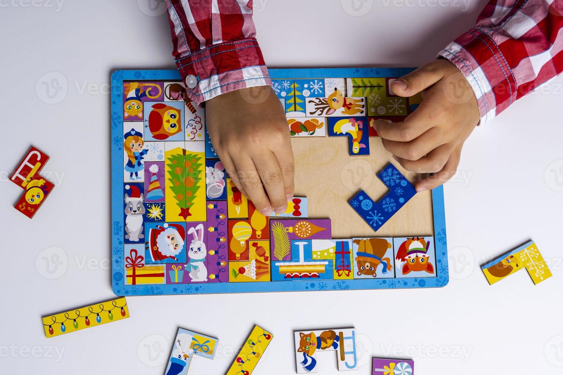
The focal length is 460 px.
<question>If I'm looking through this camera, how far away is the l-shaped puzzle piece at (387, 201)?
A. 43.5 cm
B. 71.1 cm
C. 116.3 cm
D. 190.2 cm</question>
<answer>A</answer>
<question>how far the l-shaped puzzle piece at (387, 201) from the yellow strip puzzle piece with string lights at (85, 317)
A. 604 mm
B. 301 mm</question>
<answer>B</answer>
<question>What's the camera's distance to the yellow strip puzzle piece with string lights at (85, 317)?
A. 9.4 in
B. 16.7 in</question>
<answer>B</answer>
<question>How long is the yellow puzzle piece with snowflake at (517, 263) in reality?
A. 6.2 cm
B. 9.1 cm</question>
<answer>A</answer>
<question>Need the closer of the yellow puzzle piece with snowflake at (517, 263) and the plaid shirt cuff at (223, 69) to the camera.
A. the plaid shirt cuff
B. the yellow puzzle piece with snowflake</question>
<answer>A</answer>
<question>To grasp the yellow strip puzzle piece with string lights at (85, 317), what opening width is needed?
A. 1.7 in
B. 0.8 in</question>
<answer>B</answer>
